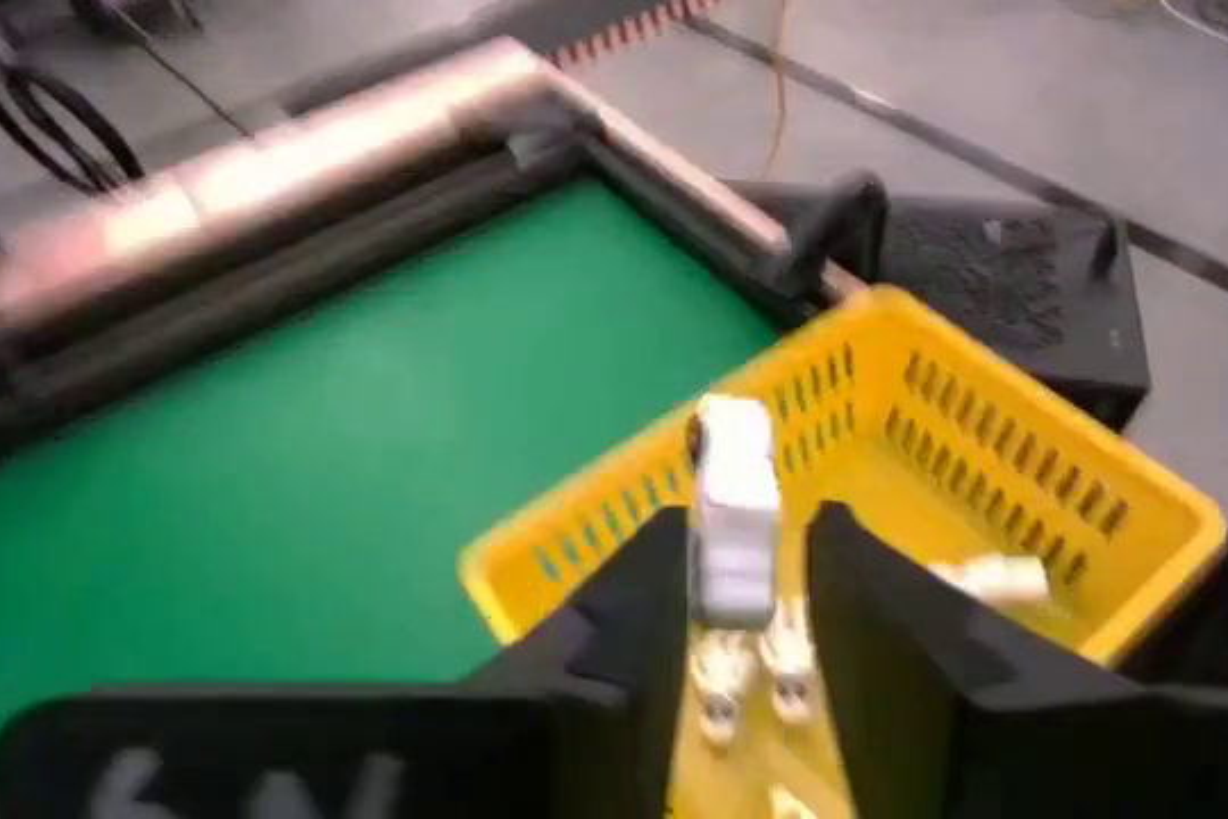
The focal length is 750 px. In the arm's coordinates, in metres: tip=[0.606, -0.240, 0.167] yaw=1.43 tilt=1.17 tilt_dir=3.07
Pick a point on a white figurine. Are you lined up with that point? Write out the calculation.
White figurine: pixel (735, 506)
Going straight down, the gripper lands at: (747, 538)
Offset right in the picture ~ -0.001 m
Offset up in the picture ~ -0.004 m
Picture right, in the arm's axes = (cos(yaw), sin(yaw)) = (cos(1.43), sin(1.43)) = (0.140, 0.990)
Picture up, in the arm's axes = (-sin(yaw), cos(yaw)) = (-0.990, 0.140)
Move = offset right * picture right + offset up * picture up = -0.001 * (0.140, 0.990) + (-0.004) * (-0.990, 0.140) = (0.004, -0.002) m
Target = tip + move = (0.606, -0.240) + (0.004, -0.002) = (0.610, -0.242) m
Distance to move = sqrt(0.004**2 + (-0.002)**2) = 0.004 m
Lined up (within 0.02 m)? 0.004 < 0.02, so yes
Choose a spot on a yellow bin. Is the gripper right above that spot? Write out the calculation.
Yellow bin: pixel (1015, 487)
Going straight down, the gripper lands at: (747, 538)
Offset right in the picture ~ 0.077 m
Offset up in the picture ~ 0.078 m
Picture right, in the arm's axes = (cos(yaw), sin(yaw)) = (cos(1.43), sin(1.43)) = (0.140, 0.990)
Picture up, in the arm's axes = (-sin(yaw), cos(yaw)) = (-0.990, 0.140)
Move = offset right * picture right + offset up * picture up = 0.077 * (0.140, 0.990) + 0.078 * (-0.990, 0.140) = (-0.066, 0.087) m
Target = tip + move = (0.606, -0.240) + (-0.066, 0.087) = (0.540, -0.153) m
Distance to move = sqrt((-0.066)**2 + 0.087**2) = 0.109 m
Lined up (within 0.02 m)? 0.109 >= 0.02, so no
